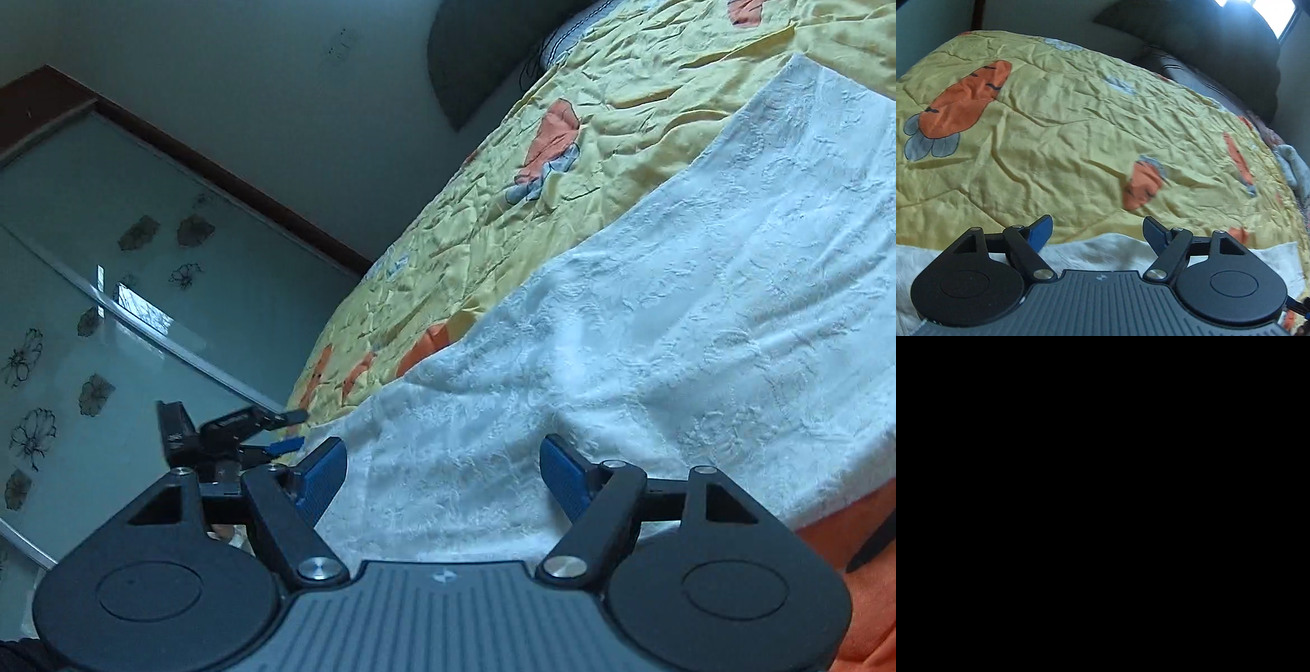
depth of pixel column 1252, row 145
Tell me briefly.
Answer: The depth at pixel column 1252, row 145 is 21.5 in.
Give me the depth of the yellow quilt at column 1064, row 124. Use a full sentence.
Answer: From the look of it, the yellow quilt at column 1064, row 124 is 9.4 in from the camera.
Find the difference in distance from the camera, pixel column 1039, row 66 versus pixel column 991, row 123. Use a full sentence.
Answer: Pixel column 1039, row 66 is farther from the camera than pixel column 991, row 123 by 4.3 in.
Of pixel column 959, row 172 and pixel column 994, row 60, which one is farther from the camera? Use a full sentence.
Answer: In terms of distance to the camera, between pixel column 994, row 60 and pixel column 959, row 172 the larger belongs to pixel column 994, row 60.
Range to pixel column 1042, row 166? Use a full sentence.
Answer: Pixel column 1042, row 166 lies at roughly 7.5 in from the camera.
Quick one: depth of pixel column 1239, row 239? Tell me briefly.
Answer: The depth at pixel column 1239, row 239 is 9.3 in.
How far apart, point to point, are pixel column 1239, row 239 and pixel column 1042, row 166? Use a full sentence.
Answer: Pixel column 1042, row 166 lies at a distance from pixel column 1239, row 239 of about 12.0 in.
